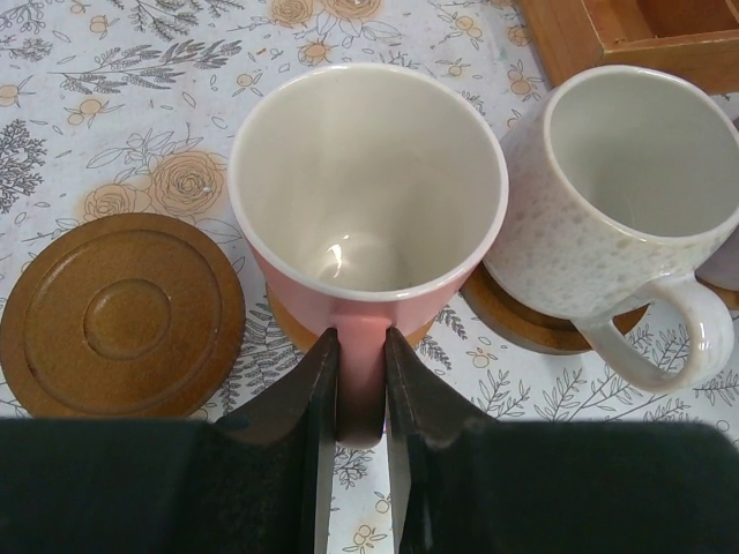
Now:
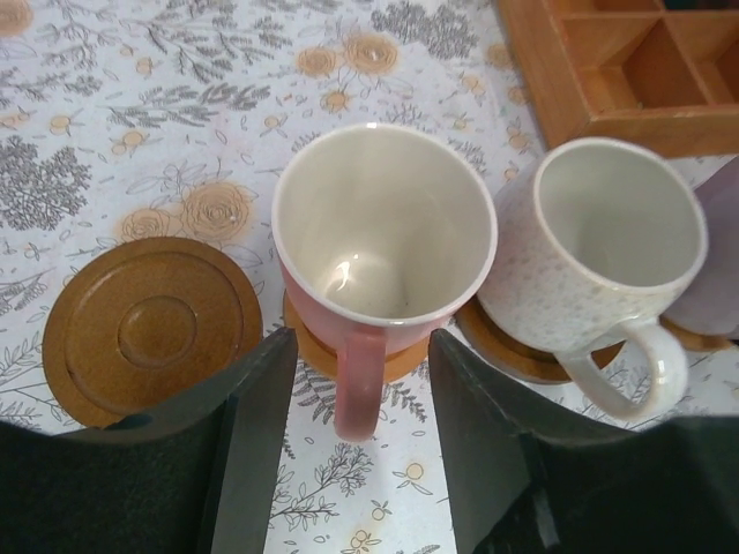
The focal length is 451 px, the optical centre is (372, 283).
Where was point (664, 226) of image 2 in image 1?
[698, 166]
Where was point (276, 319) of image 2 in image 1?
[259, 298]
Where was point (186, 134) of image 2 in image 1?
[150, 98]
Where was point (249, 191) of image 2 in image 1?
[223, 158]
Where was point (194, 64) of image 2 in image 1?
[154, 19]
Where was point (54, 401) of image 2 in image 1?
[16, 401]
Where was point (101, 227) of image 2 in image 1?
[60, 207]
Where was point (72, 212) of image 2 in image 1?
[27, 192]
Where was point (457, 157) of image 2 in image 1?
[450, 92]
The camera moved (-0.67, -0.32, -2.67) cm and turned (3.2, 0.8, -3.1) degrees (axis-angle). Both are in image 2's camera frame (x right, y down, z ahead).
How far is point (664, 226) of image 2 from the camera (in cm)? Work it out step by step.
Same point in image 1: (698, 166)
Lens distortion: small
Without the rotation = (698, 166) rotated by (-3.2, -0.8, 3.1) degrees = (690, 211)
Shift in x = 690 − 664 = 26 px
Pixels from centre = 690 − 372 = 318 px
Depth = (focal length × move right − pixels from centre × move ahead) / shift = (451 × (-0.67) − 318 × (-2.67)) / 26 = (-302.17 − (-849.06)) / 26 = 546.89 / 26 = 21.0 cm
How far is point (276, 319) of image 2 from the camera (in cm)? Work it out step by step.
Same point in image 1: (259, 298)
Lens distortion: small
Without the rotation = (259, 298) rotated by (-3.2, -0.8, 3.1) degrees = (251, 317)
Shift in x = 251 − 276 = -25 px
Pixels from centre = 251 − 372 = -121 px
Depth = (focal length × move right − pixels from centre × move ahead) / shift = (451 × (-0.67) − (-121) × (-2.67)) / (-25) = (-302.17 − 323.07) / (-25) = -625.24 / (-25) = 25.0 cm
